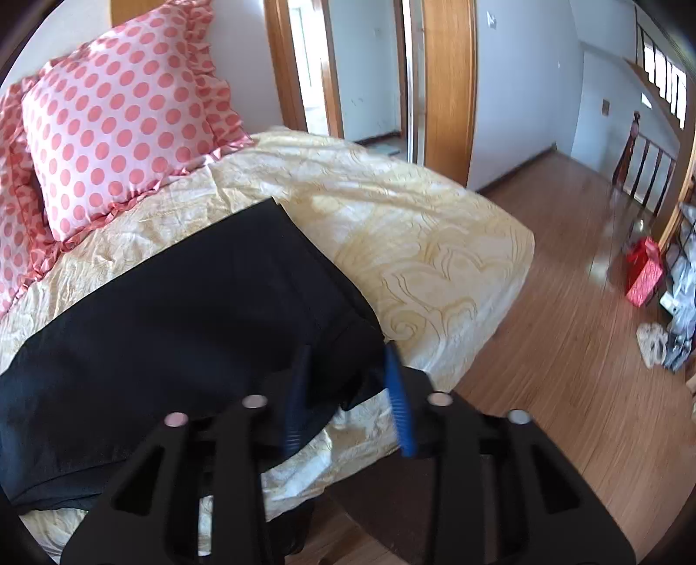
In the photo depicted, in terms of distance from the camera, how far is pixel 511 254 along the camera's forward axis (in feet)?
0.54

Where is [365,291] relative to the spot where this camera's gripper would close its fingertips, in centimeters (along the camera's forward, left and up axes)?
(2.0, -0.9, 3.2)

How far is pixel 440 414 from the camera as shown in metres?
0.07

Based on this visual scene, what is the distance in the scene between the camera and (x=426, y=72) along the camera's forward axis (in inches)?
40.04

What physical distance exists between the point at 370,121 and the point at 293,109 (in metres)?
2.12

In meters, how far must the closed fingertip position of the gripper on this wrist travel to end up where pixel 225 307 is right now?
0.07

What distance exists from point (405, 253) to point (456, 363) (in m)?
0.11

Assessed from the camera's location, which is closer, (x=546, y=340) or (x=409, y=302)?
(x=409, y=302)

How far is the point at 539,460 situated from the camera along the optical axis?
1.81 inches

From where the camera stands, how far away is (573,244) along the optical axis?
48.56 inches

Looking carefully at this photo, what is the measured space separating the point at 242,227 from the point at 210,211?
8.5cm

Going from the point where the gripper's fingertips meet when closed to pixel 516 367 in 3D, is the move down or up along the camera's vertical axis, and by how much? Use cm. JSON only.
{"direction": "down", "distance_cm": 26.2}

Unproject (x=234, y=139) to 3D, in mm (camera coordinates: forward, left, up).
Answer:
(394, 198, 254)

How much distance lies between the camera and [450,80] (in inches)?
37.93

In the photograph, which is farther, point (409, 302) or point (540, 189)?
point (540, 189)

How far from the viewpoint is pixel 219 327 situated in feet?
0.43

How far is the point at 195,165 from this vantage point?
0.34 metres

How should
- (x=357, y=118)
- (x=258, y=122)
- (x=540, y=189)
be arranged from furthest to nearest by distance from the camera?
(x=357, y=118) → (x=540, y=189) → (x=258, y=122)

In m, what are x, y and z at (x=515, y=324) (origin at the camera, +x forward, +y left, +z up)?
(0.919, -0.673, -0.162)

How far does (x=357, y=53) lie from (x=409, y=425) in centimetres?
260.2

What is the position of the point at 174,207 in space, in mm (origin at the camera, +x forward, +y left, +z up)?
(257, 200, 89)

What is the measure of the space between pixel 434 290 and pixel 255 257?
0.11 metres

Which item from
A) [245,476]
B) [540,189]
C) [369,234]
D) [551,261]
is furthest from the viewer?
[540,189]

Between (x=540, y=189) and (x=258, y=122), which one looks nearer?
(x=258, y=122)

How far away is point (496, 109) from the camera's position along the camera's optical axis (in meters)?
1.16

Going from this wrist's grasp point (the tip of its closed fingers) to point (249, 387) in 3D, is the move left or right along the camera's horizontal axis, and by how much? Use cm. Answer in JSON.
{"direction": "left", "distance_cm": 4.6}

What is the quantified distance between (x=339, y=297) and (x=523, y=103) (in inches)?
89.15
